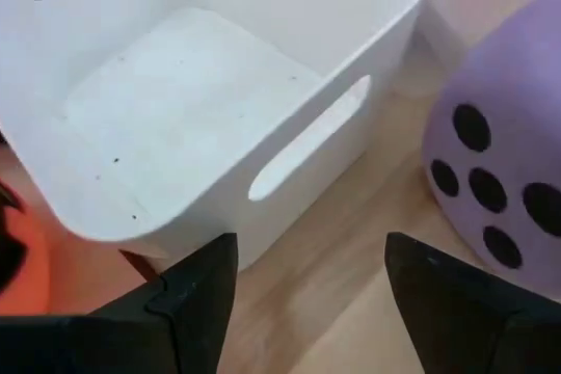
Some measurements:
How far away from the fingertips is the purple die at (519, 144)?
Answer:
6.6 cm
